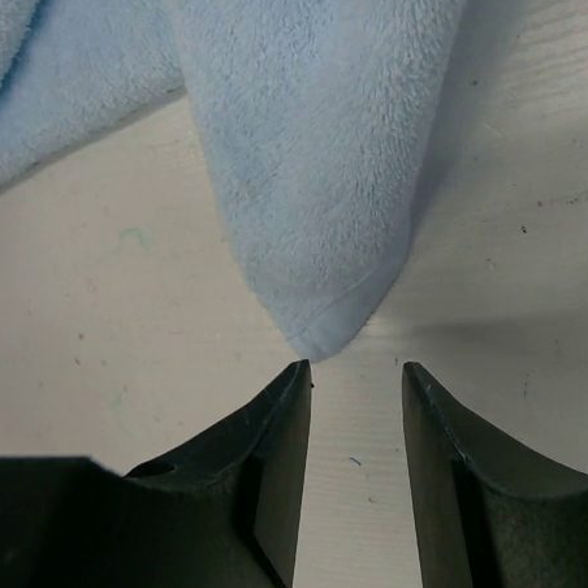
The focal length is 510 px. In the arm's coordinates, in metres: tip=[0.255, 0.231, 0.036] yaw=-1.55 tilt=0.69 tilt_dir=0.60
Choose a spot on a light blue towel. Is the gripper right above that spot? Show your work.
Light blue towel: pixel (314, 87)
Where the gripper would land: (385, 347)
Offset right in the picture ≈ -0.017 m
Offset up in the picture ≈ 0.079 m
Picture right, in the arm's axes = (cos(yaw), sin(yaw)) = (cos(-1.55), sin(-1.55)) = (0.021, -1.000)
Picture up, in the arm's axes = (-sin(yaw), cos(yaw)) = (1.000, 0.021)
Move = offset right × picture right + offset up × picture up = -0.017 × (0.021, -1.000) + 0.079 × (1.000, 0.021) = (0.079, 0.019) m
New position = tip + move = (0.255, 0.231) + (0.079, 0.019) = (0.334, 0.250) m
Distance to move = √(0.079² + 0.019²) = 0.081 m
Lined up (within 0.02 m)? 0.081 ≥ 0.02, so no
